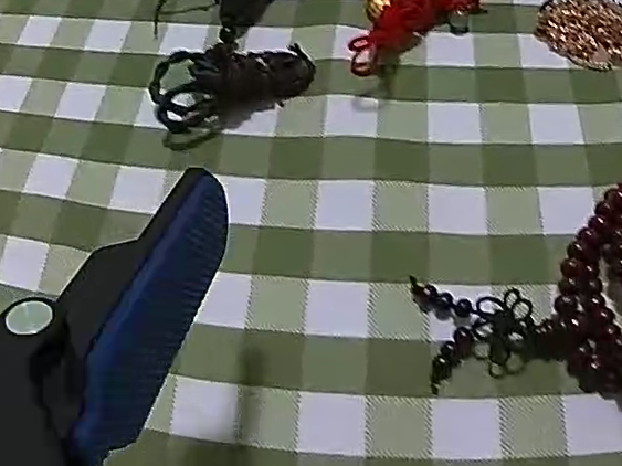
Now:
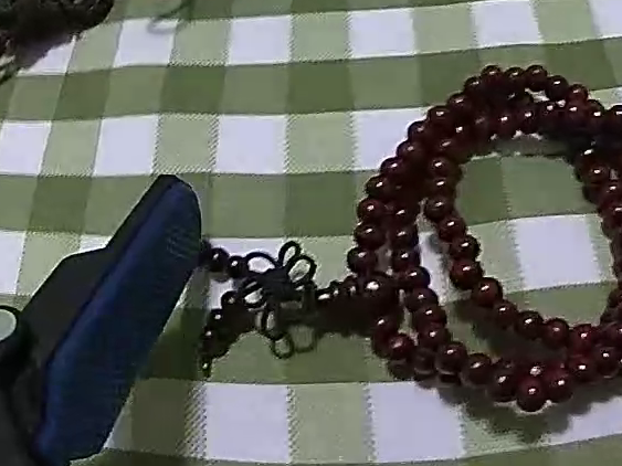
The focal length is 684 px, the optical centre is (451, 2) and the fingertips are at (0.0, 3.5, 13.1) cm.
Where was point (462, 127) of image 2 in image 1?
out of view
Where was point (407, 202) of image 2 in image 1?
[593, 260]
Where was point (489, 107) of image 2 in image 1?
out of view
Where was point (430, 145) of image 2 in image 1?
[612, 217]
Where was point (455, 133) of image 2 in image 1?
out of view
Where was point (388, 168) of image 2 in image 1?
[583, 235]
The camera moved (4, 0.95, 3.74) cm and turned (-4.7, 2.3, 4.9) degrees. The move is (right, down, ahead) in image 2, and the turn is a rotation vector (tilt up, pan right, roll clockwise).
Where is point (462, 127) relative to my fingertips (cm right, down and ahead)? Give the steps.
Same point in image 1: out of view, so can't triangulate
Estimated depth ≈ 13.0 cm
Right of the camera = (x − centre x) × depth / focal length = (462 − 451) × 13.0 / 684 = 0.2 cm
Down from the camera = (y − centre y) × depth / focal length = (127 − 2) × 13.0 / 684 = 2.4 cm
From the fingertips = (right, down, depth) − fingertips = (0.2, 2.4, 13.0) − (0.0, 3.5, 13.1) = (0.2, -1.1, -0.1) cm
Is that point where the fingertips would close? maybe
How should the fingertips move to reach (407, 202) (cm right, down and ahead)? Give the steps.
Same point in image 1: (593, 260)
Lens distortion: too large to triangulate
Estimated depth ≈ 11.9 cm
Right of the camera = (x − centre x) × depth / focal length = (407 − 451) × 11.9 / 684 = -0.8 cm
Down from the camera = (y − centre y) × depth / focal length = (202 − 2) × 11.9 / 684 = 3.5 cm
From the fingertips = (right, down, depth) − fingertips = (-0.8, 3.5, 11.9) − (0.0, 3.5, 13.1) = (-0.8, 0.0, -1.2) cm
Is that point where the fingertips would close? yes
